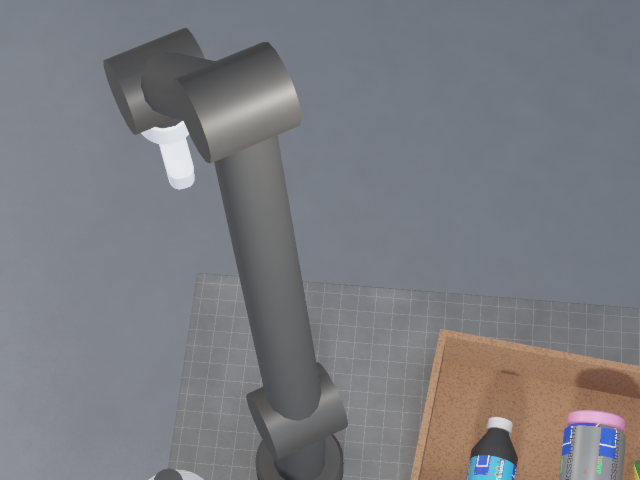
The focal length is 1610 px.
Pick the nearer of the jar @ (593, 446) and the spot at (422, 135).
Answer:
the jar @ (593, 446)
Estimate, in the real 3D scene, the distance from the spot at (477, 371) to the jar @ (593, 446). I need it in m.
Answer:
~0.20 m
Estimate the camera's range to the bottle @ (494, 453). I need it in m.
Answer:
~1.89 m
